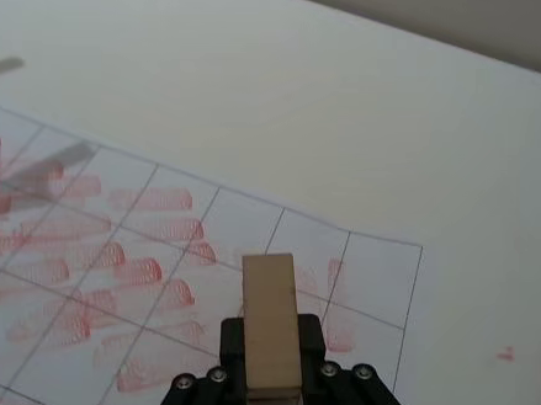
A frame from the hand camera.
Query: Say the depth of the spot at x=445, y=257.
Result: Its depth is about 23.7 centimeters.
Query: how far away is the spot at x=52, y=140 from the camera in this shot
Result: Looks like 24.7 centimeters.
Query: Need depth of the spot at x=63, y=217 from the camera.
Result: 22.0 centimeters from the camera.
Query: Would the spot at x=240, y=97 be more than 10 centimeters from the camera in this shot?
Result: yes
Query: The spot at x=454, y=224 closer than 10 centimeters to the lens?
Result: no
